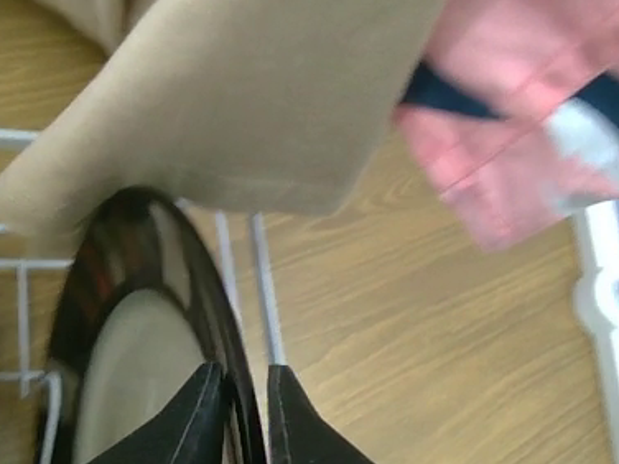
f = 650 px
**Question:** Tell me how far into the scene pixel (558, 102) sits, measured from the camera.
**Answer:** 14.9 centimeters

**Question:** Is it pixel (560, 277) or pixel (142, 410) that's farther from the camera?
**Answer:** Pixel (560, 277)

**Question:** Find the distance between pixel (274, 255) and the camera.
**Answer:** 42.7 centimeters

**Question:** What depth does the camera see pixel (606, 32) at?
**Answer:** 13.9 centimeters

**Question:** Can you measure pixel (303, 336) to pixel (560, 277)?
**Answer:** 23.8 centimeters

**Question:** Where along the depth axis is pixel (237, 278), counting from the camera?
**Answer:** 40.8 centimeters

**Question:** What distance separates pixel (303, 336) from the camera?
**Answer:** 40.8 centimeters

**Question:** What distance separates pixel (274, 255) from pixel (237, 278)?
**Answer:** 3.2 centimeters

